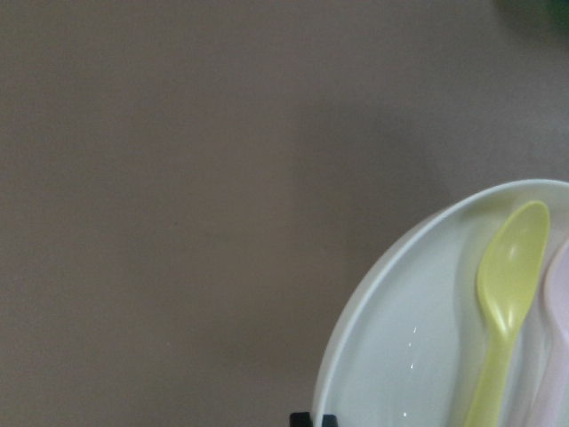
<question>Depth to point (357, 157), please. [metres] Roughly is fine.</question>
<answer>0.25</answer>
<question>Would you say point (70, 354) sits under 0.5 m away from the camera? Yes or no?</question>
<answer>yes</answer>
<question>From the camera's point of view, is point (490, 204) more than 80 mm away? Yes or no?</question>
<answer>yes</answer>
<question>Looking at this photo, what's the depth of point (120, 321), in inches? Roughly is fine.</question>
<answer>8</answer>
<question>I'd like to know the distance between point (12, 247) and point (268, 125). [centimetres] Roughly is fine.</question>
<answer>14</answer>
